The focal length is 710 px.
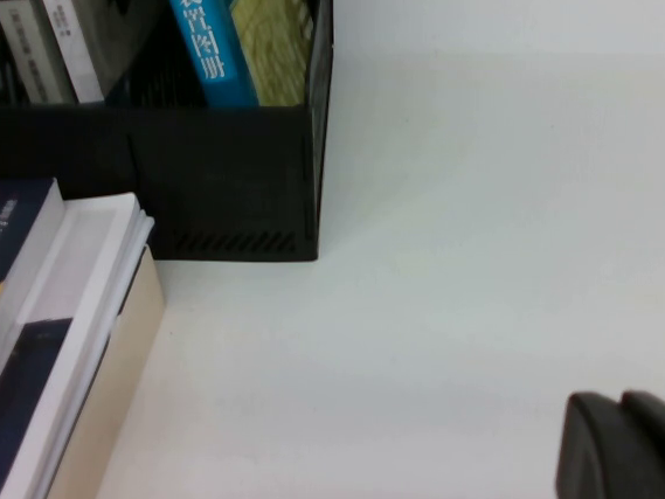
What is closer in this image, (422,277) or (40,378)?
(40,378)

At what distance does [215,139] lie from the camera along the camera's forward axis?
327 millimetres

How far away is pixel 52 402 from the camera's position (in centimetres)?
25.0

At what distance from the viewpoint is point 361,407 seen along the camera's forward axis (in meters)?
0.303

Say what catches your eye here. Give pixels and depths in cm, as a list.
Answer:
- book (8,344): 27.2 cm
- stand (219,191): 34.6 cm

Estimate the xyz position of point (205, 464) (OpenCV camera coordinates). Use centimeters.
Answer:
(-5.1, 8.6, 28.3)

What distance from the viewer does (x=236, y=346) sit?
33.0cm

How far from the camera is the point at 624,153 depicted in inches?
17.58

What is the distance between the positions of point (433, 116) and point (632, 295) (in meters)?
0.193

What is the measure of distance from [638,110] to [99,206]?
1.179 ft

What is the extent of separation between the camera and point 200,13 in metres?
0.312

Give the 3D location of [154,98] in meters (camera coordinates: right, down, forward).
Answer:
(-0.114, -0.097, 0.456)

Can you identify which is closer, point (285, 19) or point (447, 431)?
point (447, 431)

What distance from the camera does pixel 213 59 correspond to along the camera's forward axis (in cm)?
32.6

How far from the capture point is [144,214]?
0.342 metres

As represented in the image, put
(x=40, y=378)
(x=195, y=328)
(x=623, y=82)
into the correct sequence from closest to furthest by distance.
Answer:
(x=40, y=378) < (x=195, y=328) < (x=623, y=82)

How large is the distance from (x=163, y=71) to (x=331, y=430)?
0.286 metres
